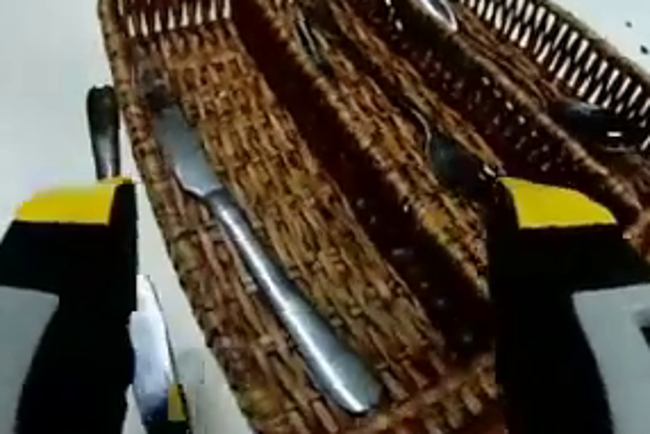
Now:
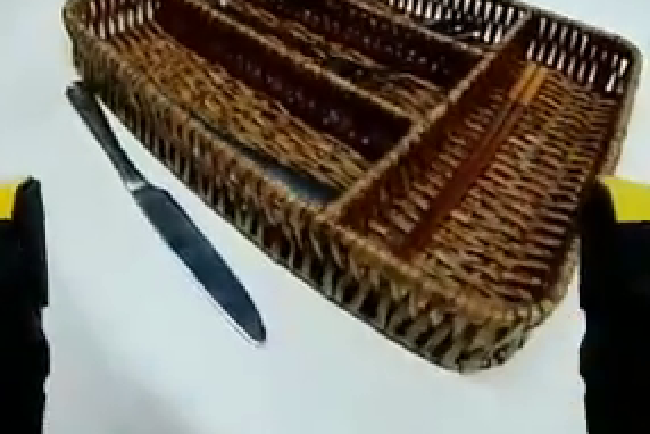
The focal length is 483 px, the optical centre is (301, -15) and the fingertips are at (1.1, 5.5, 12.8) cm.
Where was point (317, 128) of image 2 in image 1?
[381, 253]
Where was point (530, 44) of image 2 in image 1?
out of view
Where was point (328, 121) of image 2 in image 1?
[397, 254]
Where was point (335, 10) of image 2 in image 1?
[461, 68]
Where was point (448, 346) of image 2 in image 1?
out of view
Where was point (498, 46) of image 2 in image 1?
out of view
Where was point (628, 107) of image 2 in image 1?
out of view
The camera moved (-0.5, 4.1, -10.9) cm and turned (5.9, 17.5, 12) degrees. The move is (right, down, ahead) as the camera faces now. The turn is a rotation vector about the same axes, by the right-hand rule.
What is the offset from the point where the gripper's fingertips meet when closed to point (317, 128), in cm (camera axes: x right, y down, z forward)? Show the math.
In image 1: (381, 253)
Lens distortion: too large to triangulate
Estimated depth ≈ 28.2 cm
Right of the camera ≈ 0.9 cm
Down from the camera ≈ 8.6 cm
From the fingertips = (right, down, depth) − fingertips = (0.9, 8.6, 28.2) − (1.1, 5.5, 12.8) = (-0.2, 3.1, 15.4) cm
Between the fingers? no
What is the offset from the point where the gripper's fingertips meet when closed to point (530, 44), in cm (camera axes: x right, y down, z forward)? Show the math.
In image 1: out of view, so can't triangulate
Estimated depth ≈ 34.0 cm
Right of the camera ≈ 17.6 cm
Down from the camera ≈ 4.5 cm
From the fingertips = (right, down, depth) − fingertips = (17.6, 4.5, 34.0) − (1.1, 5.5, 12.8) = (16.5, -1.0, 21.2) cm
Between the fingers? no
